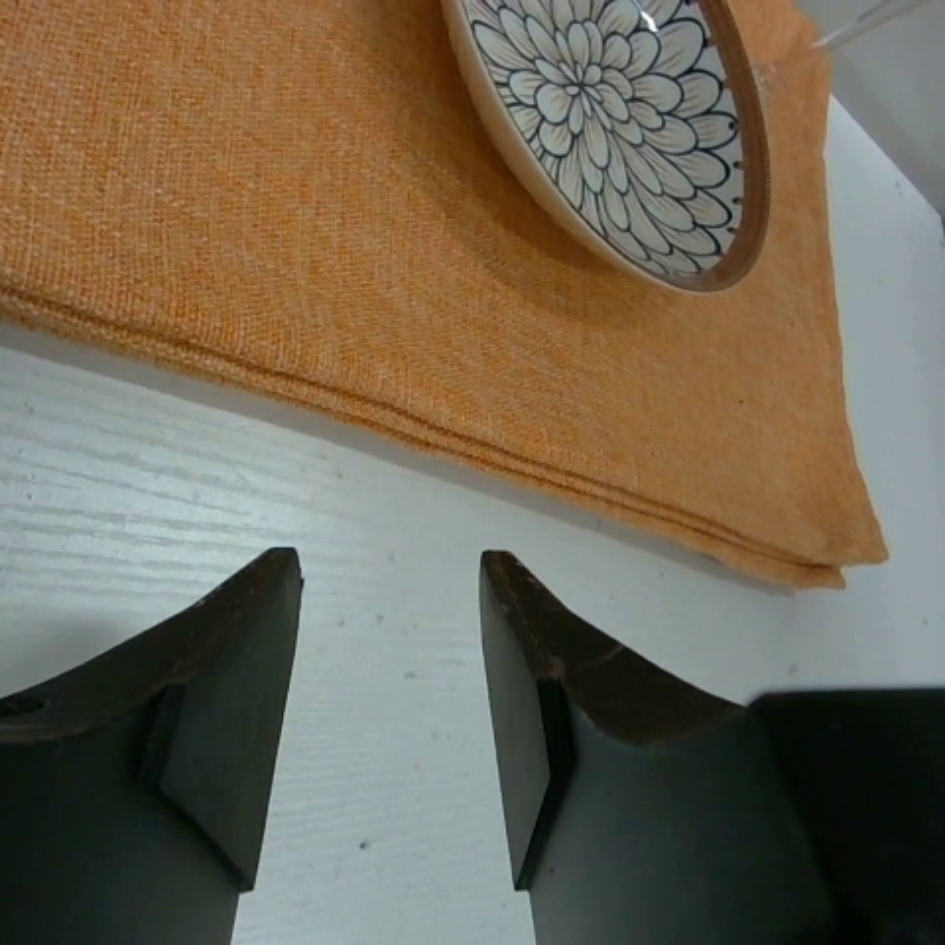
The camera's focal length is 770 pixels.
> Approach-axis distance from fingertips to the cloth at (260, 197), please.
0.114 meters
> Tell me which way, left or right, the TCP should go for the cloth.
Left
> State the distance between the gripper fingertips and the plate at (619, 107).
0.278 meters
